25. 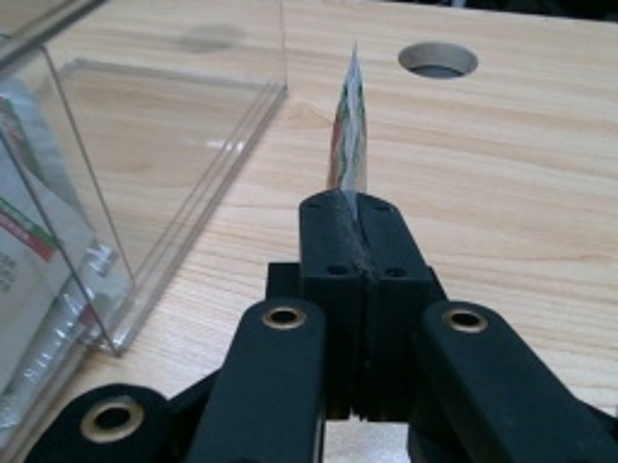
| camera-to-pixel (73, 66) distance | 13.4 cm. |
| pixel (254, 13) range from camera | 23.7 cm. |
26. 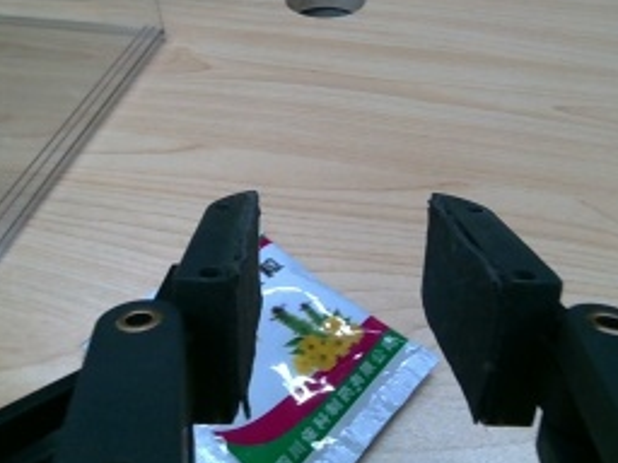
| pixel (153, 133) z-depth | 23.7 cm. |
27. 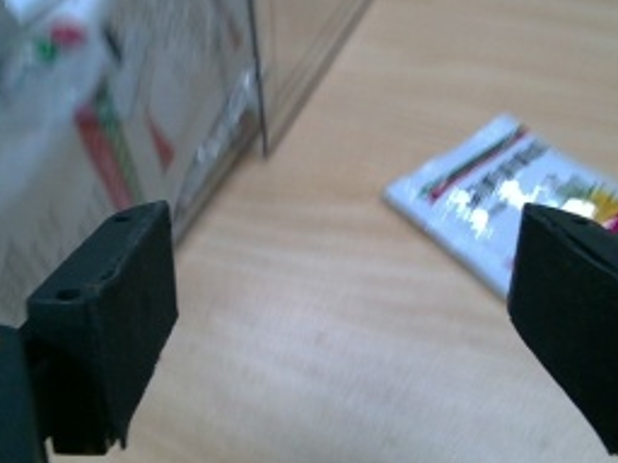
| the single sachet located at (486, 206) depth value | 19.2 cm. |
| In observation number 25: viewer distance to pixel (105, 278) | 16.8 cm. |
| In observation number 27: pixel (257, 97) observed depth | 20.1 cm. |
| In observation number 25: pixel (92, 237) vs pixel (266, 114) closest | Pixel (92, 237). |
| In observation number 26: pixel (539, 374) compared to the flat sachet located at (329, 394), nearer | Pixel (539, 374). |
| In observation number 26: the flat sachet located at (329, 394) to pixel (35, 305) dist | 10.5 cm. |
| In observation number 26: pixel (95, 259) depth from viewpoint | 19.0 cm. |
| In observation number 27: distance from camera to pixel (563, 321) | 8.5 cm. |
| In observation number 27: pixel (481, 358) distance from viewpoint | 16.3 cm. |
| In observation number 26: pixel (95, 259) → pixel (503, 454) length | 14.8 cm. |
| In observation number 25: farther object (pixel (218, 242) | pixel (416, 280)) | Pixel (218, 242). |
